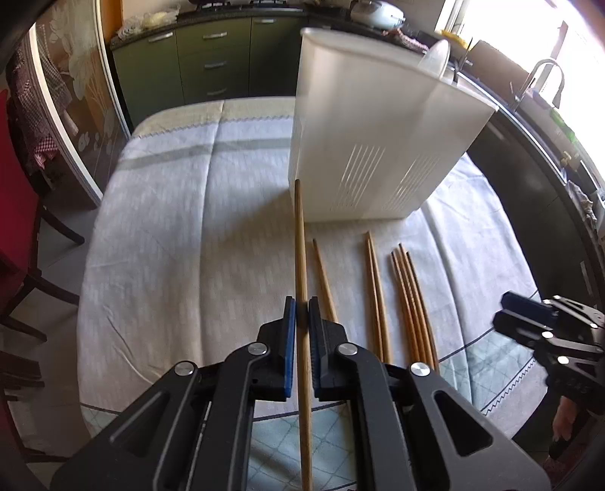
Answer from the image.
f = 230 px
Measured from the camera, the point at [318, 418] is 14.1 cm away.
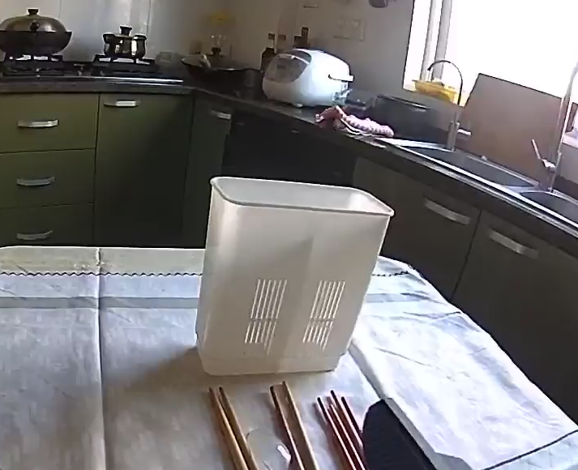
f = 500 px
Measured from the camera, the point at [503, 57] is 163.0 cm away.
